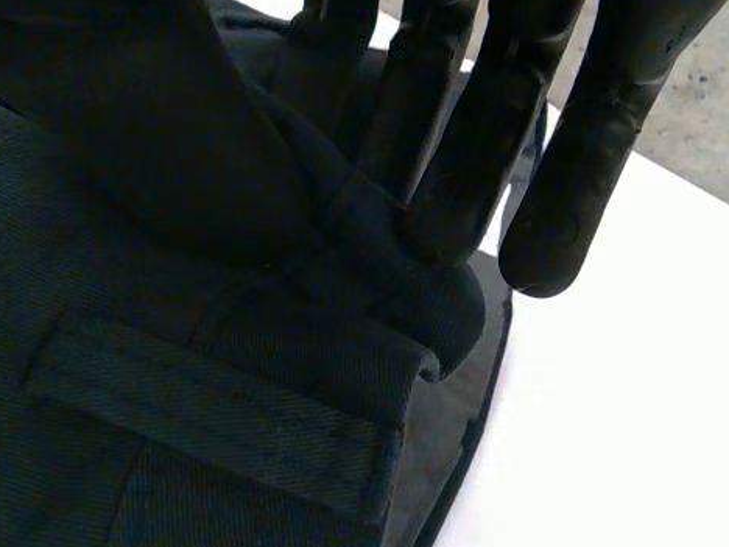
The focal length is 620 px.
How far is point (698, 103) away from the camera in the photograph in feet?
1.755

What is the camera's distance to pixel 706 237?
42.4 cm

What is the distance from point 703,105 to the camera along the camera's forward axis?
21.00 inches

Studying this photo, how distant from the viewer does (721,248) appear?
1.364ft

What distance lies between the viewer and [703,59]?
523 mm

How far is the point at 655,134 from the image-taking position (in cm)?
55.8
